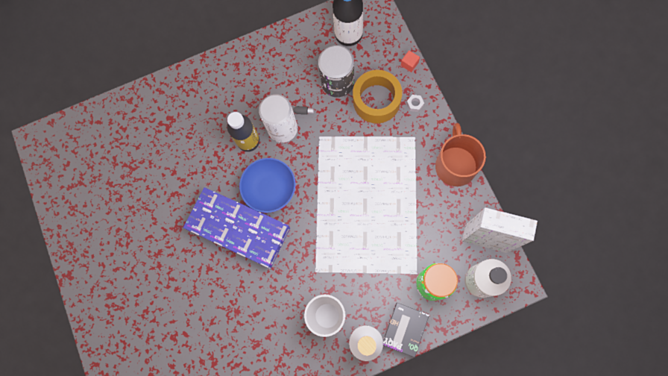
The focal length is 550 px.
nearest pick (the plug near (303,110), the bottle near (487,278)) = the bottle
the bowl near (267,185) depth = 1197 millimetres
viewer distance to point (130,89) = 1268 millimetres
the box near (405,330) camera depth = 1090 millimetres
point (375,283) observed depth = 1143 millimetres
point (387,220) z-depth = 1172 millimetres
point (654,17) observed depth = 1967 millimetres
